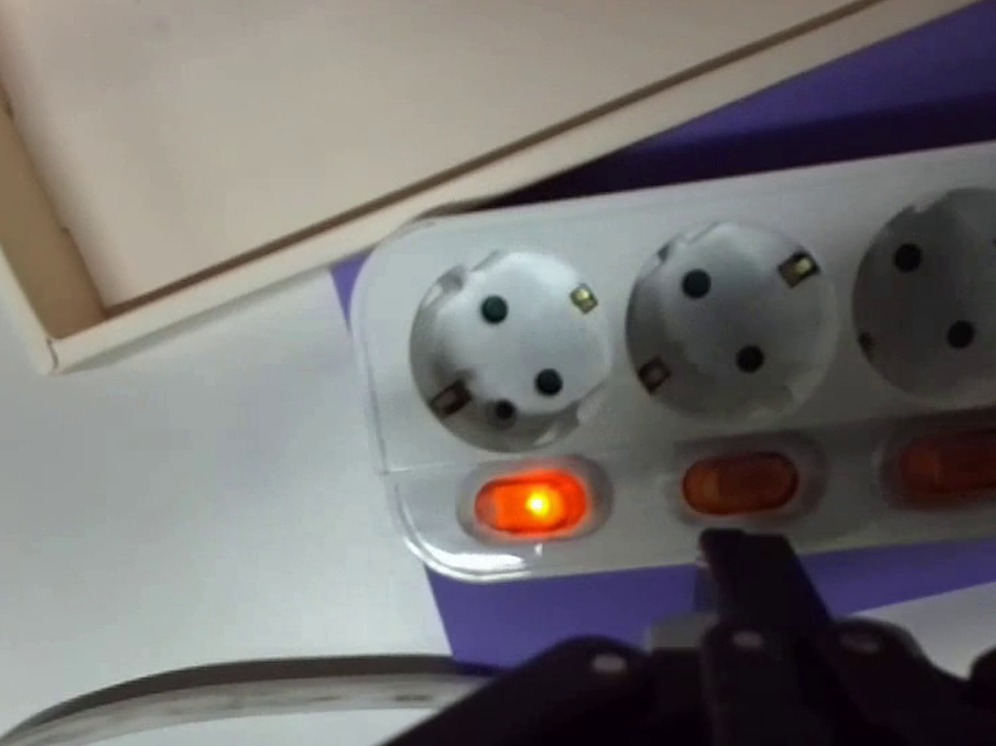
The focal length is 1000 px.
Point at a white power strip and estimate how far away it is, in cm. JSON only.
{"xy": [741, 320], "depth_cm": 20.0}
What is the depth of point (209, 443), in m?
0.243
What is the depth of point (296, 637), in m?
0.252
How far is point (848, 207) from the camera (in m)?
0.179
